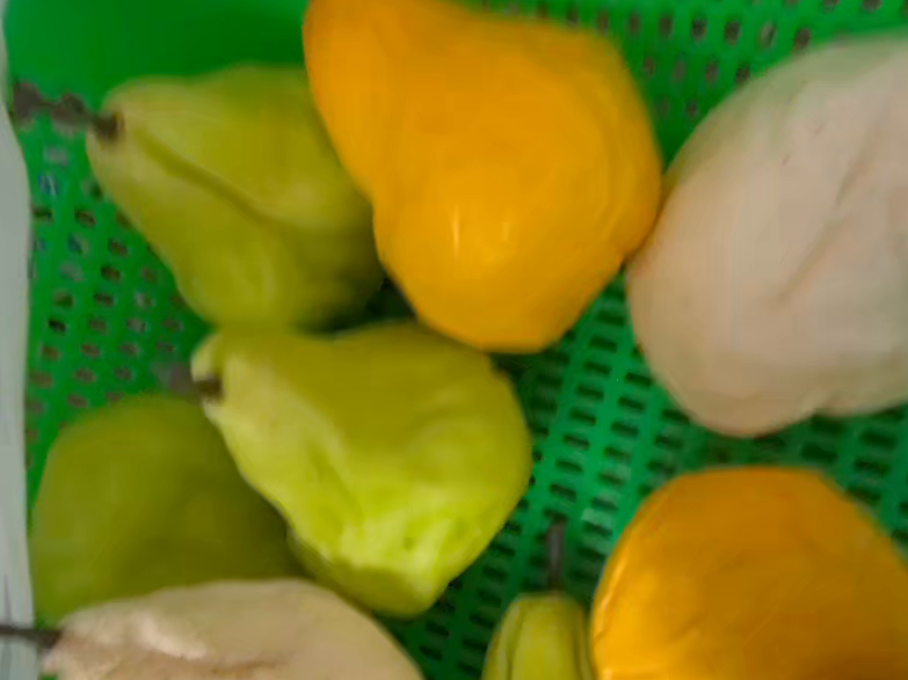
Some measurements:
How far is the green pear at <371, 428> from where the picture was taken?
6.6 inches
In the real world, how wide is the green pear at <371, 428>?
2.4 inches
